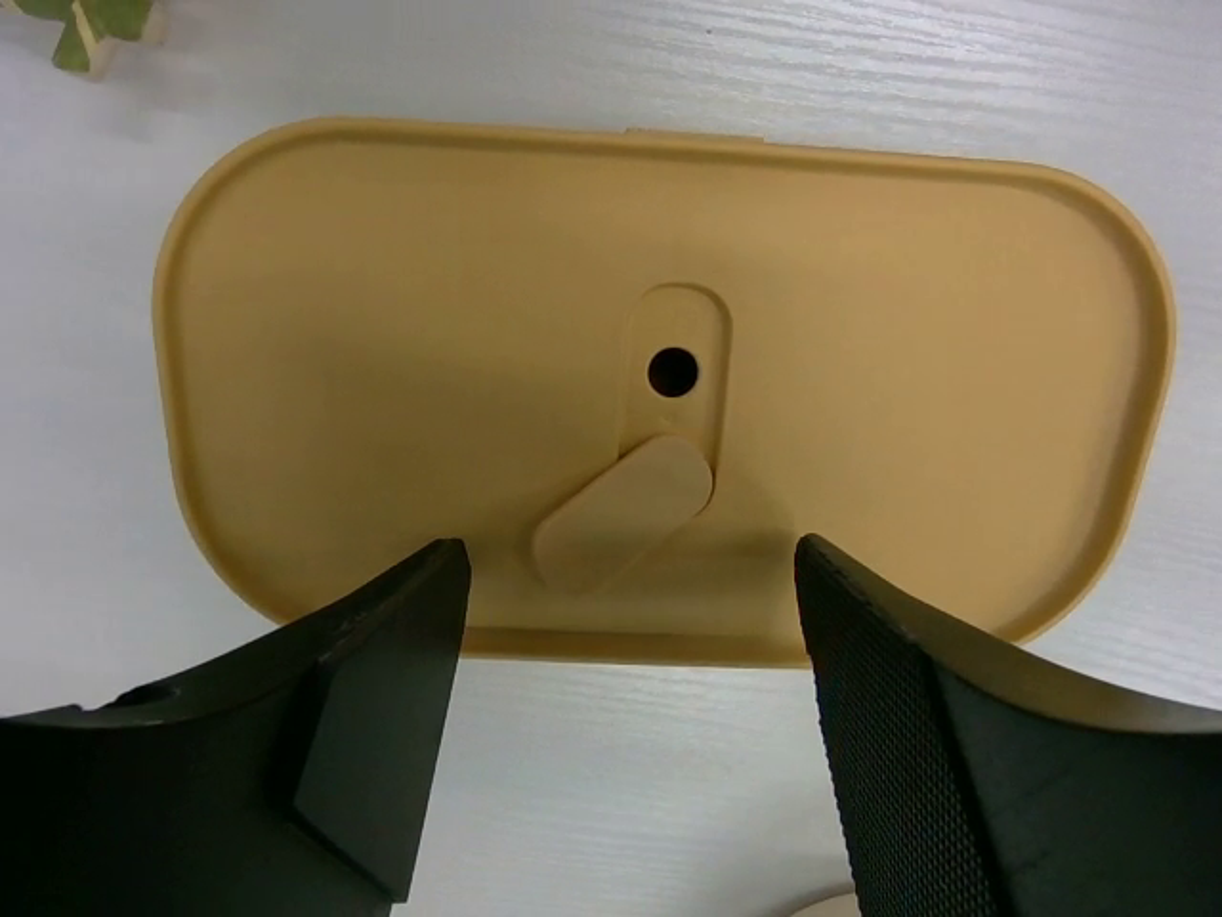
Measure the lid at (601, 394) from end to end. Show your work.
Real span ≈ 19.1 cm
Edges: (161, 375), (1155, 419)
Span in the image = √((1155 − 161)² + (419 − 375)²) = 995 px
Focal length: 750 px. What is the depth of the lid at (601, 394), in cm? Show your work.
Distance from the camera = focal length × real span ÷ span in the image = 750 × 19.1 ÷ 995 = 14.4 cm
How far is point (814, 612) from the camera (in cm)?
13.4
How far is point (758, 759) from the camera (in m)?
0.225
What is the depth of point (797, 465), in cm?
14.9
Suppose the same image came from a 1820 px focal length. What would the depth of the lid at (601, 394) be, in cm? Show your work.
Distance from the camera = focal length × real span ÷ span in the image = 1820 × 19.1 ÷ 995 = 34.9 cm
